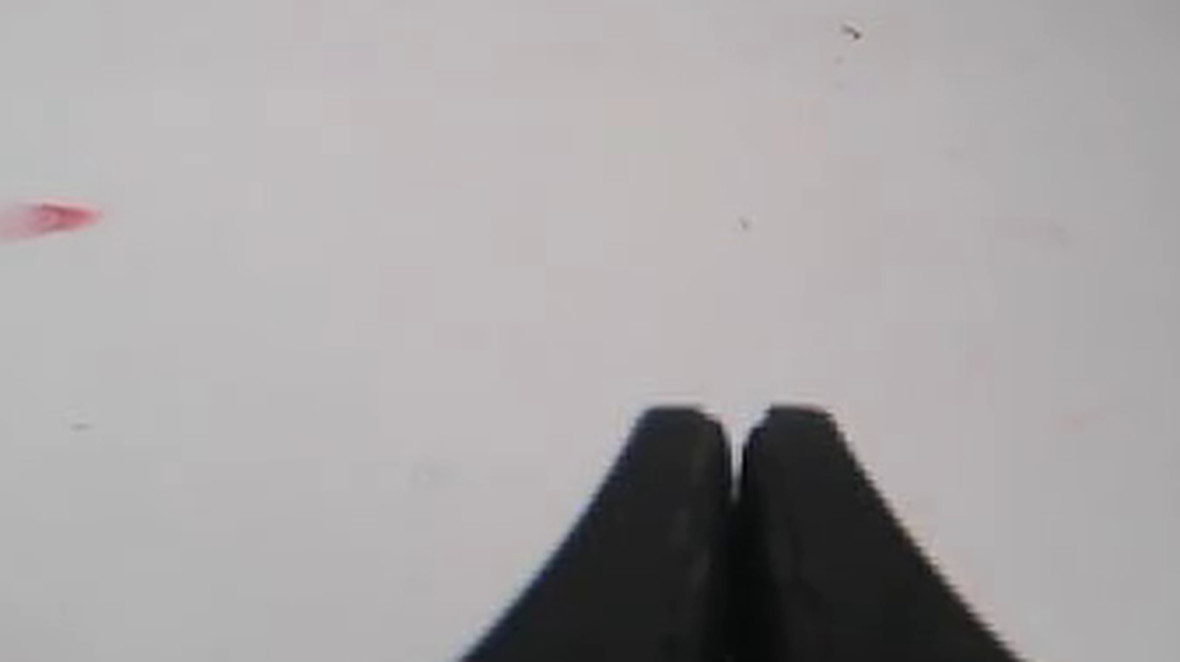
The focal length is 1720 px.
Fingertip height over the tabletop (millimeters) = 169
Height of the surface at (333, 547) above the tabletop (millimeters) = 0
